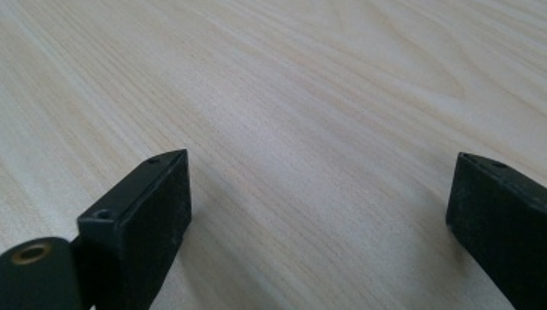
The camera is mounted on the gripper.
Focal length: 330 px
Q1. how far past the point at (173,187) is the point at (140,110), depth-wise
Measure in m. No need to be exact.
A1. 0.04 meters

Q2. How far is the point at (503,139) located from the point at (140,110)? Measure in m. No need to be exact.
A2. 0.13 meters

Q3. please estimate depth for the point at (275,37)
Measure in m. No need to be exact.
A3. 0.14 meters

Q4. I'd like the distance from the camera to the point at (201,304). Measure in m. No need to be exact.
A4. 0.09 meters

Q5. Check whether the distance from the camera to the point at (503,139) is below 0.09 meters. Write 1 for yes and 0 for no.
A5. 0

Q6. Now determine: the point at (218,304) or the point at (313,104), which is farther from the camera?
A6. the point at (313,104)

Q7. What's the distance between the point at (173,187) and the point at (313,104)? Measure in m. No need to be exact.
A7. 0.06 meters

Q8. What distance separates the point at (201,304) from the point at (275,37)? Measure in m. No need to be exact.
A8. 0.10 meters

